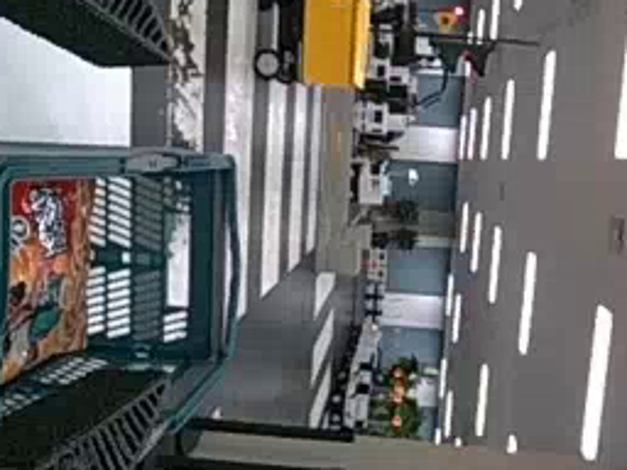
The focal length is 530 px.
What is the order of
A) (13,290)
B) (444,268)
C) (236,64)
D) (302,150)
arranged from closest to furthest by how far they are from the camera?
1. (13,290)
2. (236,64)
3. (302,150)
4. (444,268)

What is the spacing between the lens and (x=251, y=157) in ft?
11.998

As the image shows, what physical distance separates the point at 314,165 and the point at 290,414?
9.057 feet

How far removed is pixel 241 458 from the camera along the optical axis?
296.0cm

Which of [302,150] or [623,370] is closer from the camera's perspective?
[623,370]

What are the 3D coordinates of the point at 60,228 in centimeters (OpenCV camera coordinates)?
(-19.3, -0.5, 42.9)

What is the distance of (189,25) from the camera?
251.8 cm

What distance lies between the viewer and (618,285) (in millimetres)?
3715

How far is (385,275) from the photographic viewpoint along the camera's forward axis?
13.809 metres

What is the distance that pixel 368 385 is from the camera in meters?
9.929

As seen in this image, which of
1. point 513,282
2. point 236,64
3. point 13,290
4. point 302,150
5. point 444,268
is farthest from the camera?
point 444,268

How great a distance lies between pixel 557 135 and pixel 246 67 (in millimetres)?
3720

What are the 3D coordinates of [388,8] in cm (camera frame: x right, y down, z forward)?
(118.4, -357.5, 816.2)

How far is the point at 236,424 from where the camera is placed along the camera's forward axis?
111.88 inches

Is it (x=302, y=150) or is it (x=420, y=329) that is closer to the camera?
(x=302, y=150)

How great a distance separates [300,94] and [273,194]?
121.4 centimetres

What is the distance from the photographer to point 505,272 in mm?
7599

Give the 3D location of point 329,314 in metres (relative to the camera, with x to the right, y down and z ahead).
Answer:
(0.275, 1.247, 8.424)

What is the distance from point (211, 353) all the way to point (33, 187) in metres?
0.207

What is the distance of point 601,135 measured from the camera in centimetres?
422.1

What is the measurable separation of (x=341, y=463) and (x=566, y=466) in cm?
123.6

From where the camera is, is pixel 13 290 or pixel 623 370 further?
pixel 623 370

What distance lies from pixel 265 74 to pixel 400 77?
6.582 metres
